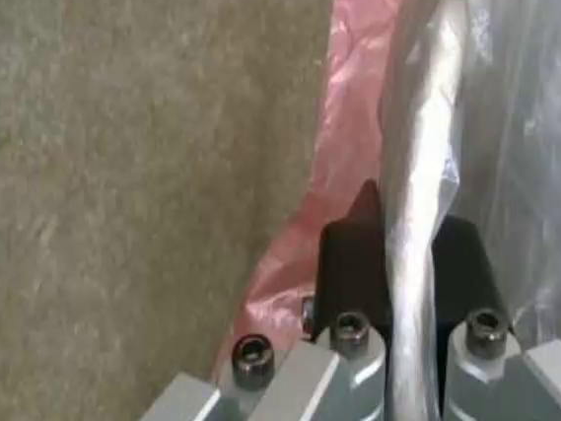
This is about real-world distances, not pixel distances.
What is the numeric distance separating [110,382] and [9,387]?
0.186 feet

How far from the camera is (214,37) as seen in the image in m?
0.406

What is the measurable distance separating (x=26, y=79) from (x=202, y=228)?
150 mm

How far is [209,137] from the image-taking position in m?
0.382

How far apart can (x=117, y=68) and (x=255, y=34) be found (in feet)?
0.362

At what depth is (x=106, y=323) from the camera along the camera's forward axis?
33.7cm

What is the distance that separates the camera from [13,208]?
34.8cm

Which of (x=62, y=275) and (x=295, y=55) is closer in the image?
(x=62, y=275)

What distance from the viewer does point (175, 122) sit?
0.382m

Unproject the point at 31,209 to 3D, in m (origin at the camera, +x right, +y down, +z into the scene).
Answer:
(-0.166, -0.001, 0.349)

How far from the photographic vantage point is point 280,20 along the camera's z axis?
1.374ft

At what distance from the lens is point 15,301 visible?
1.090 ft

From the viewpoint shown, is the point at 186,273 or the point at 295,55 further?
the point at 295,55

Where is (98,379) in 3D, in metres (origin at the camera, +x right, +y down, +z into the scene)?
(-0.115, 0.081, 0.327)

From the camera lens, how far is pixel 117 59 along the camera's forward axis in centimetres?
38.8

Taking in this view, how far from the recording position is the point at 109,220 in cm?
35.5

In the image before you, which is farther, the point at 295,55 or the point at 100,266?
the point at 295,55

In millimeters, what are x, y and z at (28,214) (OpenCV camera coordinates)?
(-167, 2, 348)

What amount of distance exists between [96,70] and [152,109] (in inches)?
1.85

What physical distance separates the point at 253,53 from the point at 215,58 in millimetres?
31

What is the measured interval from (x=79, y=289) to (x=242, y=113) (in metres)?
0.150
